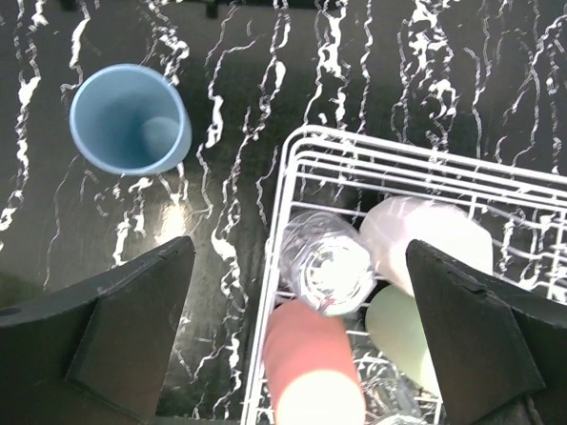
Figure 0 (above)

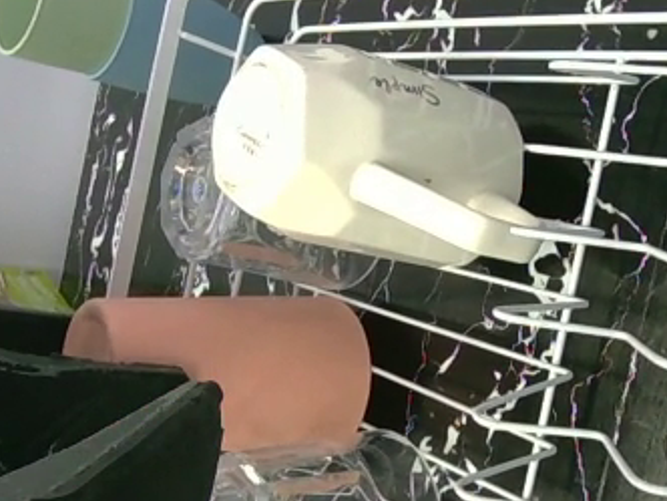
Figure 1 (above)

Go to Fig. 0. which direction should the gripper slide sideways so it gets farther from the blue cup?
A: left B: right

B: right

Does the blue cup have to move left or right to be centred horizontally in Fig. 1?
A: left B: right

B: right

